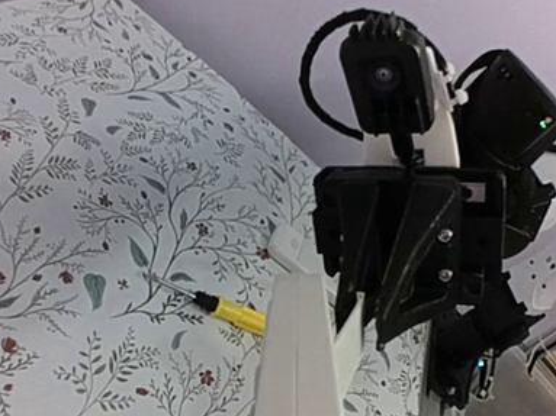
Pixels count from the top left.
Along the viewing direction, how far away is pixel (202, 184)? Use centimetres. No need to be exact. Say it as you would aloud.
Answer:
Fifty-four centimetres.
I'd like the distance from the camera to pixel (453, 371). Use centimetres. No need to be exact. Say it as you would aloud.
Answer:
Fifty-nine centimetres.
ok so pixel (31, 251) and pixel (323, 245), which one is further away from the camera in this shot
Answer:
Pixel (31, 251).
